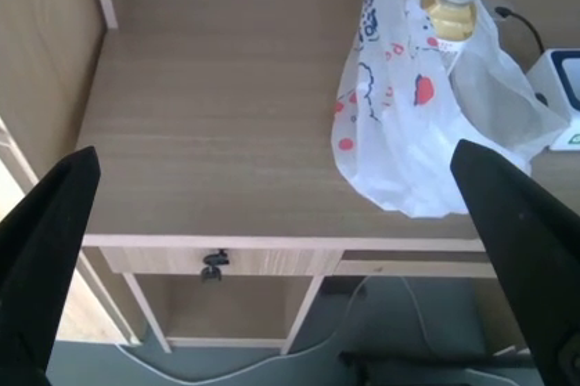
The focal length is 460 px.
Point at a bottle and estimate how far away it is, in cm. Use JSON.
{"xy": [447, 3], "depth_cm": 45.9}
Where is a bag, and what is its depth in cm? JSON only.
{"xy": [407, 114], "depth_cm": 44.8}
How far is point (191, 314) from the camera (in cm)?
104.6
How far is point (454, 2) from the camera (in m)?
0.45
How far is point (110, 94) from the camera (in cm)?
59.1
